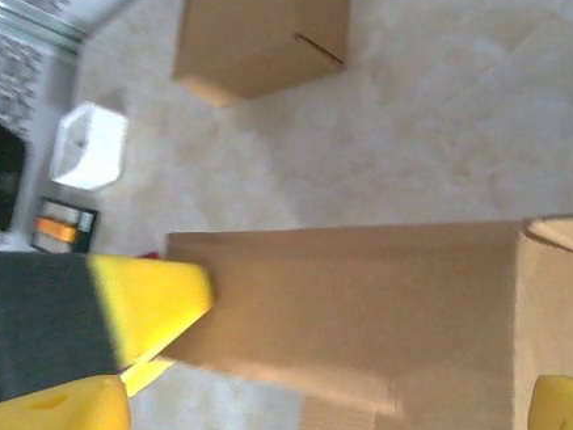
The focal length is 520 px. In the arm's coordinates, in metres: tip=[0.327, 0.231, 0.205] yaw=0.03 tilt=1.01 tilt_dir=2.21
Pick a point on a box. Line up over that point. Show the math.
Box: at (266, 12)
Going straight down, the gripper lands at: (439, 396)
Gap right in the image ≈ -0.173 m
Gap up in the image ≈ 0.255 m
Image right, in the arm's axes = (cos(yaw), sin(yaw)) = (cos(0.03), sin(0.03)) = (1.000, 0.030)
Image up, in the arm's axes = (-sin(yaw), cos(yaw)) = (-0.030, 1.000)
Move = gap right × image right + gap up × image up = -0.173 × (1.000, 0.030) + 0.255 × (-0.030, 1.000) = (-0.181, 0.250) m
New position = tip + move = (0.327, 0.231) + (-0.181, 0.250) = (0.146, 0.481) m
Length of the move = √((-0.181)² + 0.250²) = 0.309 m
Lined up before the move (within 0.02 m)? 0.309 ≥ 0.02, so no
